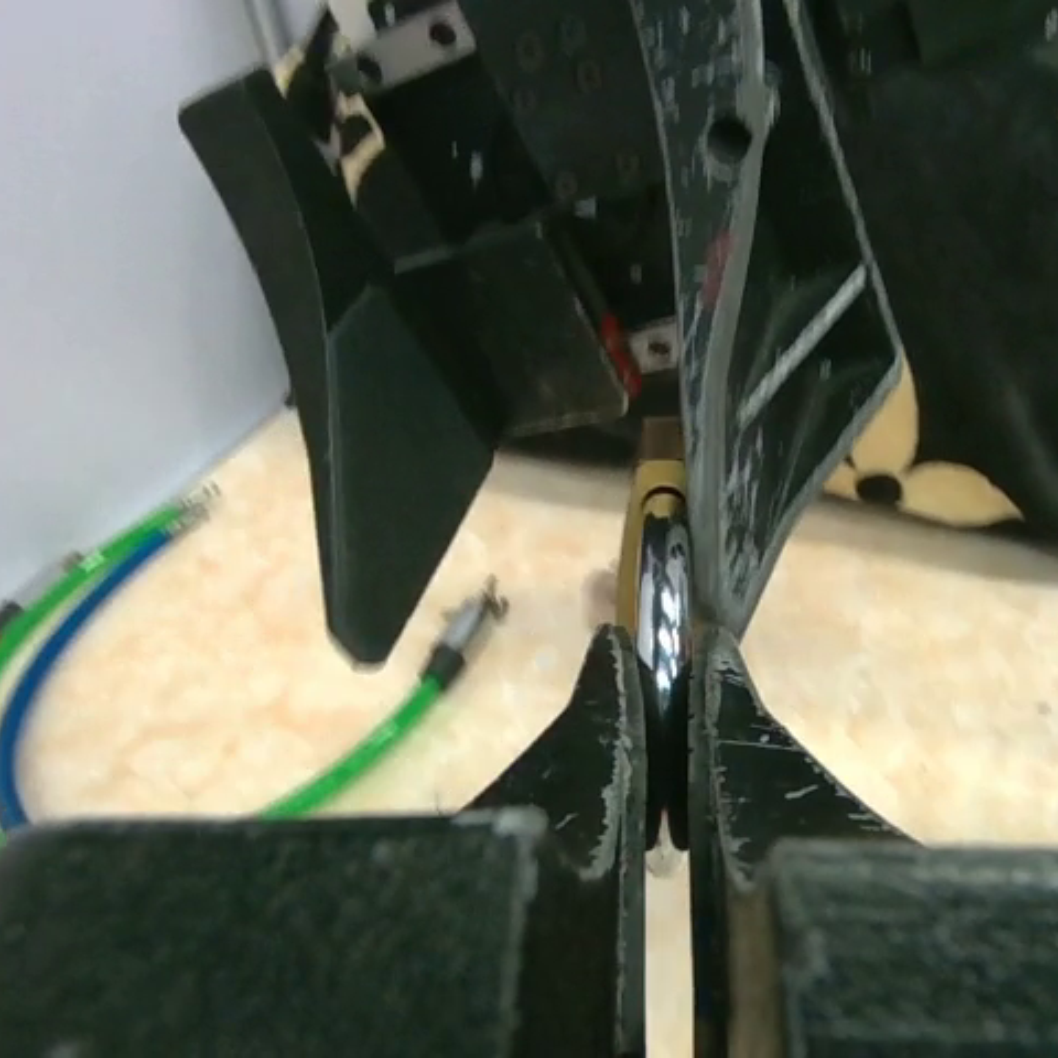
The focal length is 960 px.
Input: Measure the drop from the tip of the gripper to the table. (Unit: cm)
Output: 27.4 centimeters
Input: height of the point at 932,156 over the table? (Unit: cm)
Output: 22.2 centimeters
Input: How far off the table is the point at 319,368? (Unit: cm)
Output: 29.4 centimeters
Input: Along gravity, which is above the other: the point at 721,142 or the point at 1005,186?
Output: the point at 721,142
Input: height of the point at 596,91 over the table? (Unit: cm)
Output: 33.9 centimeters
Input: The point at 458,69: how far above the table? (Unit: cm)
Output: 34.1 centimeters
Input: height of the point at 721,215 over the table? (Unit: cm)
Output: 32.6 centimeters
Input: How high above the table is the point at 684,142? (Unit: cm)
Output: 33.6 centimeters
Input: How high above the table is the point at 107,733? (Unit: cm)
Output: 0.0 centimeters
